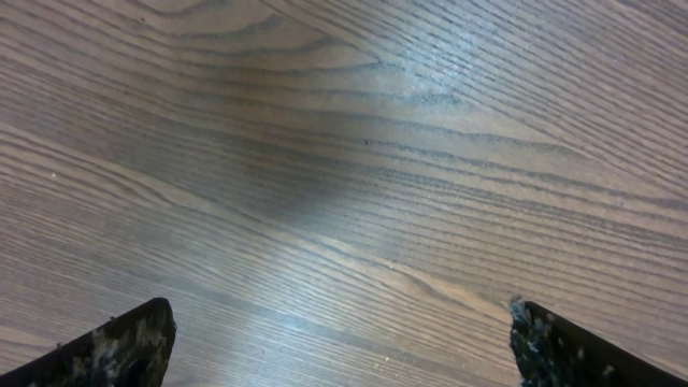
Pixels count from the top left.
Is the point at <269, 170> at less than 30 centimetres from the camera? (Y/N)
Y.
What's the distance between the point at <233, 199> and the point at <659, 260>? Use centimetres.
31.1 centimetres.
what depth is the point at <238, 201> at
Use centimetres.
23.2 centimetres.
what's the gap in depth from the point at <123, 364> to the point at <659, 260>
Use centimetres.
17.9 centimetres.
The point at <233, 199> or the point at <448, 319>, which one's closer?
The point at <233, 199>.
